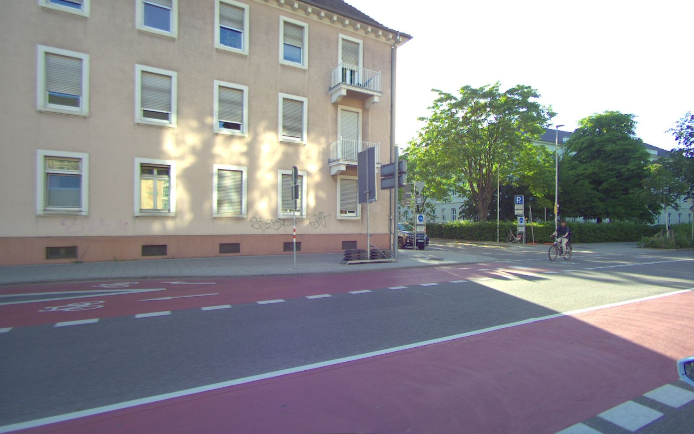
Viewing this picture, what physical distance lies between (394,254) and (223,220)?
7.37 metres

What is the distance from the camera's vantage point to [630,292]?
7188 millimetres

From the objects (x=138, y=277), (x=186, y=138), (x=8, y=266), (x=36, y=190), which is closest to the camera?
(x=138, y=277)

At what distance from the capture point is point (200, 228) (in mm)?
14625

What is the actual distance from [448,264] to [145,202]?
11688 millimetres

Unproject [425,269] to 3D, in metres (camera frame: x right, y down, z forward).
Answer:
(2.34, 1.48, 10.92)

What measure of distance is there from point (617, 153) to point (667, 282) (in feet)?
117

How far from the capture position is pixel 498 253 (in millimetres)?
17542

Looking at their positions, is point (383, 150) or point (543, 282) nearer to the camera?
point (543, 282)

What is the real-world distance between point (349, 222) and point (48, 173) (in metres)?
12.1

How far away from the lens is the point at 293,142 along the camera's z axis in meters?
16.6

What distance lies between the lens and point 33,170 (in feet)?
39.3

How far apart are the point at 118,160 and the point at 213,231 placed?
4.19m

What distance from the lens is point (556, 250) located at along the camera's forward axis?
50.7ft

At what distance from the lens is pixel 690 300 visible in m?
6.65

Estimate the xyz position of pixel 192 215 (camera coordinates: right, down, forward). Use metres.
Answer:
(-6.38, -0.15, 14.47)

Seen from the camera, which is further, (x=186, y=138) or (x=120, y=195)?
(x=186, y=138)

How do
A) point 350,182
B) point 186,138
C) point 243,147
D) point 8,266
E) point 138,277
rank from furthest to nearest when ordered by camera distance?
1. point 350,182
2. point 243,147
3. point 186,138
4. point 8,266
5. point 138,277

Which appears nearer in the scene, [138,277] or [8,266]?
[138,277]

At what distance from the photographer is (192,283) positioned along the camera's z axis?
855 cm

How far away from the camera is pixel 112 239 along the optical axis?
42.9 feet

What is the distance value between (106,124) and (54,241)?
14.1ft

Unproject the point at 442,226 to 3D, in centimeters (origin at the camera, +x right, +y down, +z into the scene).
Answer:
(950, 66, 3637)
